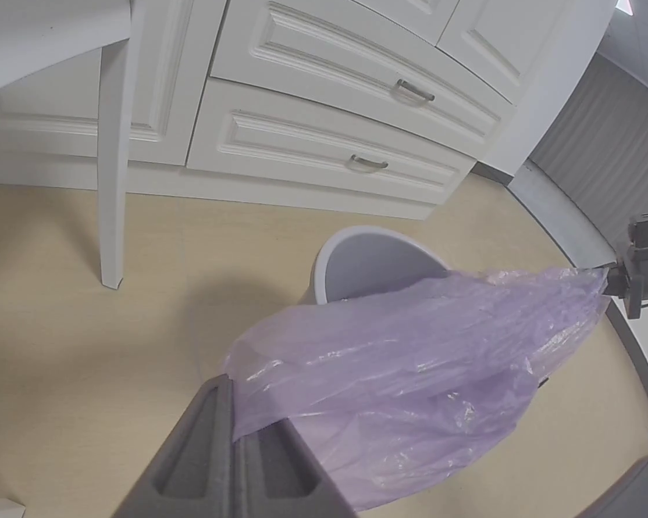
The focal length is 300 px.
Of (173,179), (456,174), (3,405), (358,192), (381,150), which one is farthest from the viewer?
(456,174)

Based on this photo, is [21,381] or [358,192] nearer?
[21,381]

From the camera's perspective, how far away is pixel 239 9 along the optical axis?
0.325 metres

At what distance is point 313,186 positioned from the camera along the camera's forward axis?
27.35 inches

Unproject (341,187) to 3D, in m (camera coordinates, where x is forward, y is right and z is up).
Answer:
(0.722, 0.046, 0.169)

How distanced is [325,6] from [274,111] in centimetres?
19.6

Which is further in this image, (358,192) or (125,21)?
(358,192)

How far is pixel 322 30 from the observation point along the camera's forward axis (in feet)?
1.318

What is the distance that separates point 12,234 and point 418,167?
894 mm

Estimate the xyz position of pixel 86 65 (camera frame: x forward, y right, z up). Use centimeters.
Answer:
(28.1, -32.0, 27.7)

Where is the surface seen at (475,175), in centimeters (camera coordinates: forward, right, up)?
(198.3, 104.6, 53.0)

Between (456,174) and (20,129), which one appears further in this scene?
(456,174)

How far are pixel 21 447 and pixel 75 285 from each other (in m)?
0.236

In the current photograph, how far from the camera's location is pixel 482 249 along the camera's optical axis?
1.134 meters

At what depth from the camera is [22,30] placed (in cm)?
6.0

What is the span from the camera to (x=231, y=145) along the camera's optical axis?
0.508 m

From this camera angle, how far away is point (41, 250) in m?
0.329

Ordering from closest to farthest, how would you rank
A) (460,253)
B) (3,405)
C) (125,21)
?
(125,21) < (3,405) < (460,253)

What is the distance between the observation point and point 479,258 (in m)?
1.065

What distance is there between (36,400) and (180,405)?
0.586 feet

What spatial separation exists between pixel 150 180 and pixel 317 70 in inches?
14.58

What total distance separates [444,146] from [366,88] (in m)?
0.318

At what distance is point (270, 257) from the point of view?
58.0 centimetres
